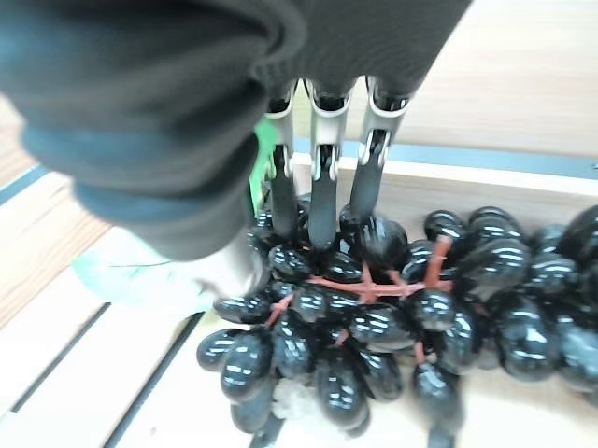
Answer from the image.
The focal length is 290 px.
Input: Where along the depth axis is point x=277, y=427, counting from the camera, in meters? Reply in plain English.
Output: The distance from the camera to point x=277, y=427 is 0.138 meters.
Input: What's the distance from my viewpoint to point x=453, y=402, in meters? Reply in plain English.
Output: The photo places point x=453, y=402 at a depth of 0.123 meters.
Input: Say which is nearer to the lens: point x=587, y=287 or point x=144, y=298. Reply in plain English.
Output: In the depth comparison of point x=587, y=287 and point x=144, y=298, the closer one is point x=587, y=287.
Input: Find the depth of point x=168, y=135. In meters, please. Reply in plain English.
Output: By my estimate, point x=168, y=135 is 0.048 meters from the camera.
